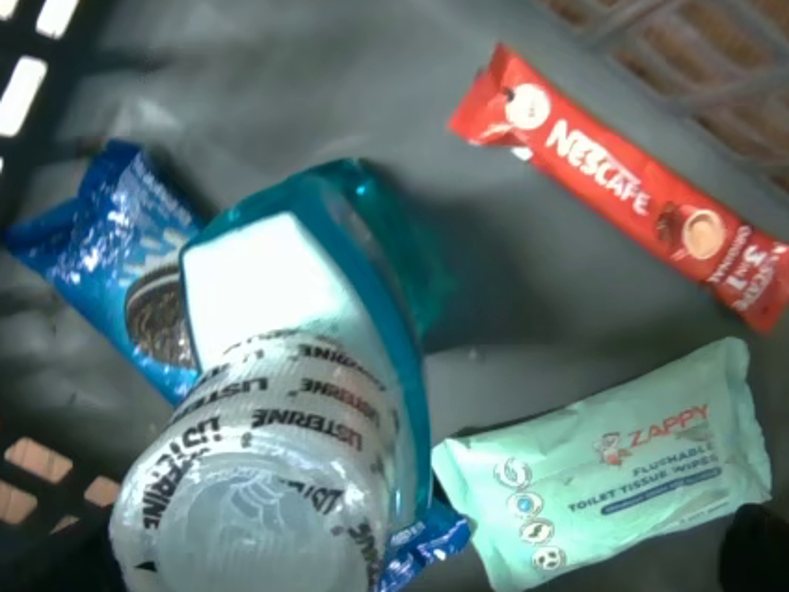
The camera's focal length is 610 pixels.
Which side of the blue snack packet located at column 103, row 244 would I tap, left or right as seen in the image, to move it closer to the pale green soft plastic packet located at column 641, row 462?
Left.
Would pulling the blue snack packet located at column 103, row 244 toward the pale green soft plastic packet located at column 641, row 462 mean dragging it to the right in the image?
Yes.
